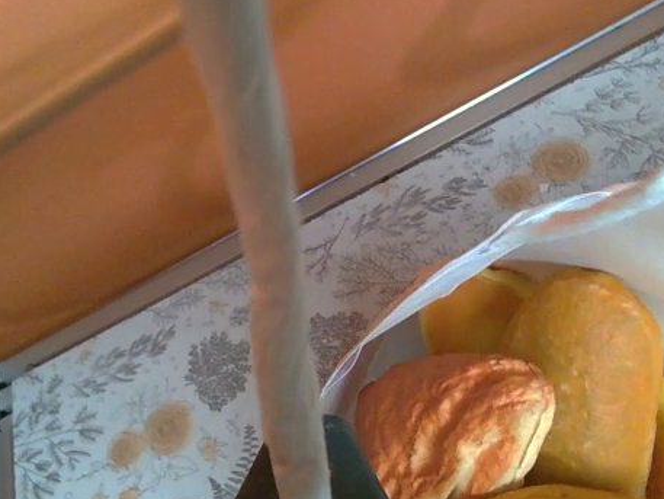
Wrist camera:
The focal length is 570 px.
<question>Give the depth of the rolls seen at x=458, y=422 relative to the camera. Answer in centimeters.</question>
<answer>Around 21.0 cm</answer>
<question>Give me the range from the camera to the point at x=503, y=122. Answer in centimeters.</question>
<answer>Around 46.1 cm</answer>
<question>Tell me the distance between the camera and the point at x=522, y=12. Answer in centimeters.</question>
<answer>Around 45.2 cm</answer>
